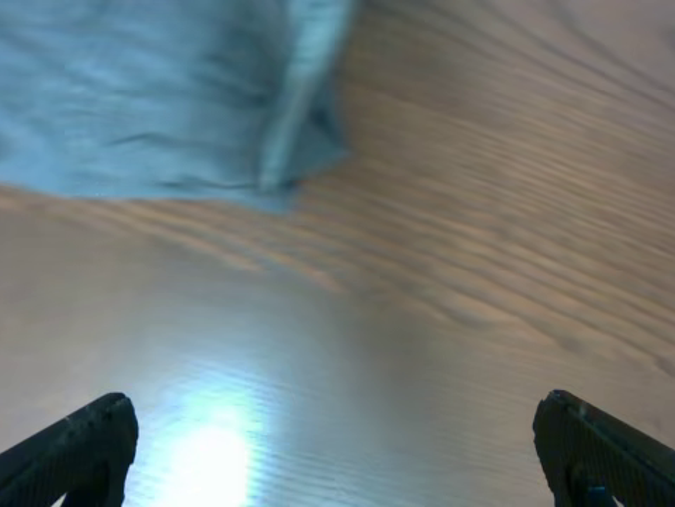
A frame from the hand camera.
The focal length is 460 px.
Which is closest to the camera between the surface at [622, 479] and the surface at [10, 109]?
The surface at [622, 479].
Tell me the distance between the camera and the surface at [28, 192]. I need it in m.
Approximately 0.296 m.
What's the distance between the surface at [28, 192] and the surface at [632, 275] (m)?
Approximately 0.429 m.
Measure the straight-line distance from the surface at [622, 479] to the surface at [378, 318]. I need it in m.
Approximately 0.253 m.
